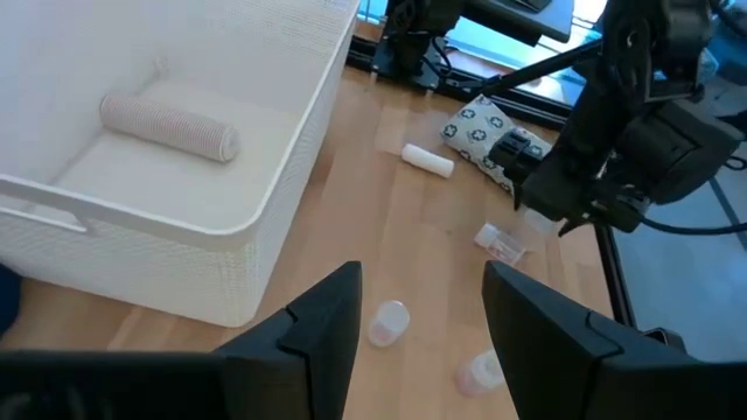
will need to grip the roll at (138, 117), how wide is it
Answer in mm.
47 mm
closer one? the dark blue cloth at (8, 278) / the roll at (138, 117)
the dark blue cloth
